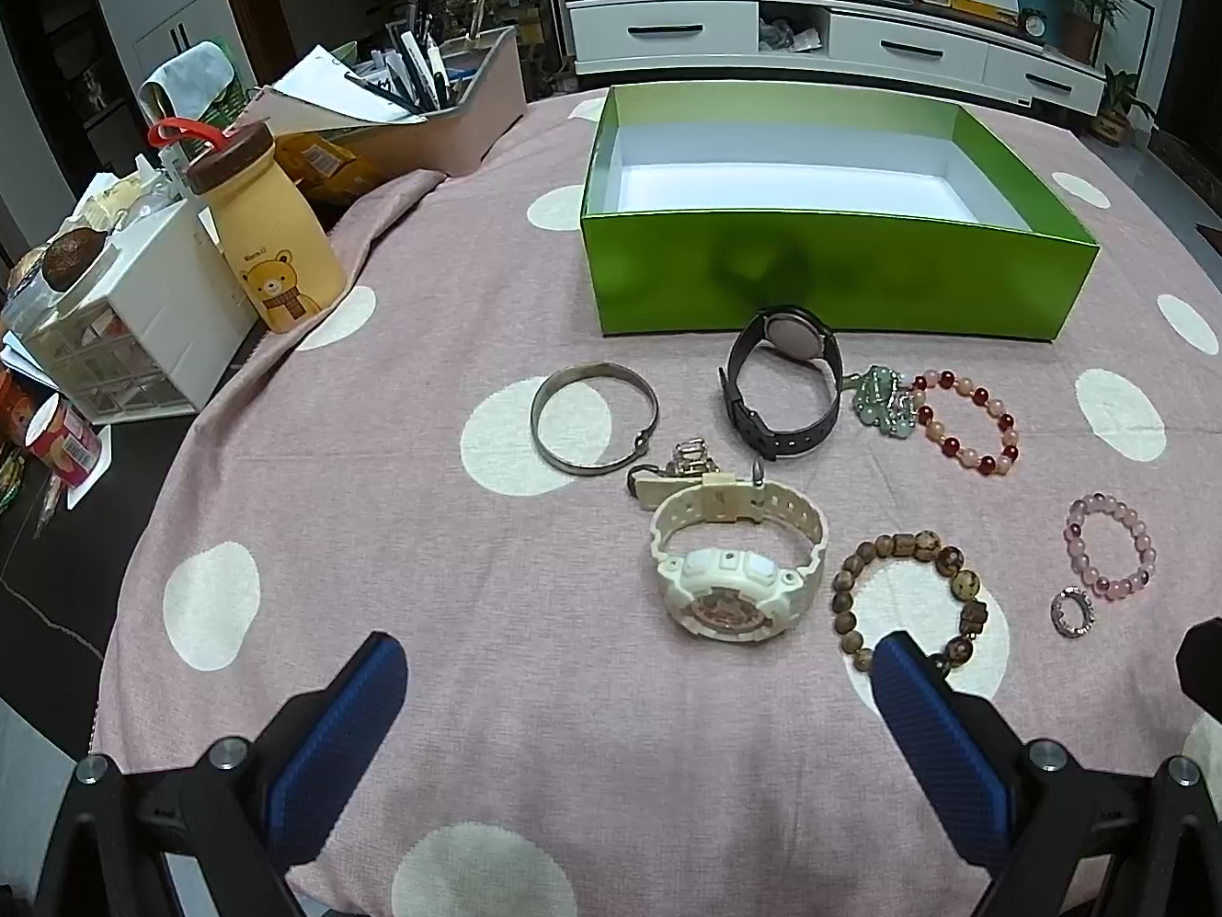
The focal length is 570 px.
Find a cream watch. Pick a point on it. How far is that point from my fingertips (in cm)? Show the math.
Where the fingertips would meet: at (635, 621), depth ≈ 13.1 cm
Cream watch: at (720, 594), depth ≈ 17.4 cm
Forward = object depth - fingertip depth = 17.4 - 13.1 = 4.3 cm
Right of the fingertips ≈ 2.7 cm
Down from the fingertips ≈ 0.3 cm
Total distance = √(forward² + right² + down²) = √(4.3² + 2.7² + 0.3²) = 5.1 cm
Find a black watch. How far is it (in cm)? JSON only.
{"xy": [786, 328], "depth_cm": 25.5}
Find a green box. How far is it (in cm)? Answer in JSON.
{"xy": [720, 191], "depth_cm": 36.7}
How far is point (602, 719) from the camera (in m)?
0.19
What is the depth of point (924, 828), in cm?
15.0
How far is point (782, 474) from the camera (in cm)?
23.6
